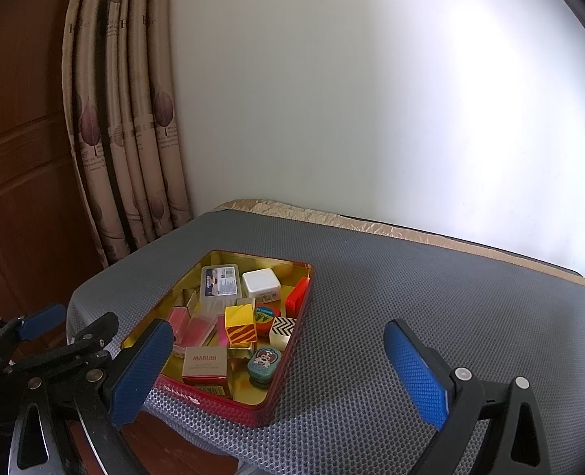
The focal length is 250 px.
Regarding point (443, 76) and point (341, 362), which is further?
point (443, 76)

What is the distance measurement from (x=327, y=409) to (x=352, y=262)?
27.5cm

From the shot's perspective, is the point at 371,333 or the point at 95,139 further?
the point at 95,139

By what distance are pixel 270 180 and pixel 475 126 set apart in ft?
1.964

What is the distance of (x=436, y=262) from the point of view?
1.544 ft

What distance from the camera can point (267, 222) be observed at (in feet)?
2.138

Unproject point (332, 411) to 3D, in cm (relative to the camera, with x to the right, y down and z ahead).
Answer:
(4.5, 18.4, 22.1)

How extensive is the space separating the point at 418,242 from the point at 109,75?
0.891 metres

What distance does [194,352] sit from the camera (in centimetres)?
23.1

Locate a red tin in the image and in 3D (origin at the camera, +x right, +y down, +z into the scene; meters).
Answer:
(247,409), at (-0.037, 0.147, 0.178)

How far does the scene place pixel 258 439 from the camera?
0.612 ft

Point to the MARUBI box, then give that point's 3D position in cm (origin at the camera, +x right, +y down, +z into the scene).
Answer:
(204, 362), at (-8.8, 12.6, 22.2)

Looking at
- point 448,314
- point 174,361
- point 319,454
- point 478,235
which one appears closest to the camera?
point 319,454

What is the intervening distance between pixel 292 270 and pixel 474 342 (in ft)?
1.041

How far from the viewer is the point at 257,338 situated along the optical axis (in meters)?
0.303

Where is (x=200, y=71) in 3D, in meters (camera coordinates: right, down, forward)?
(-0.290, -0.545, 0.657)

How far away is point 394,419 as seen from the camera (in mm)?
213

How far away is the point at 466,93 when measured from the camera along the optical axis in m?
0.402

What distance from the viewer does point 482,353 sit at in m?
0.269
